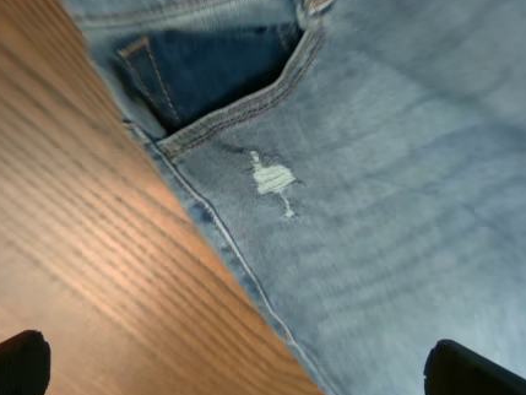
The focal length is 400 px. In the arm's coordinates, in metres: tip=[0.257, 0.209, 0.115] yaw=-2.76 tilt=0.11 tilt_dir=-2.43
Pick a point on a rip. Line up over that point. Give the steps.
Rip: pixel (272, 176)
Going straight down, the gripper lands at: (214, 189)
Offset right in the picture ≈ 0.029 m
Offset up in the picture ≈ 0.007 m
Picture right, in the arm's axes = (cos(yaw), sin(yaw)) = (cos(-2.76), sin(-2.76)) = (-0.928, -0.372)
Picture up, in the arm's axes = (-sin(yaw), cos(yaw)) = (0.372, -0.928)
Move = offset right × picture right + offset up × picture up = 0.029 × (-0.928, -0.372) + 0.007 × (0.372, -0.928) = (-0.024, -0.017) m
Goal = tip + move = (0.257, 0.209) + (-0.024, -0.017) = (0.233, 0.192) m
Distance to move = √((-0.024)² + (-0.017)²) = 0.029 m
Lined up before the move (within 0.02 m)? 0.029 ≥ 0.02, so no
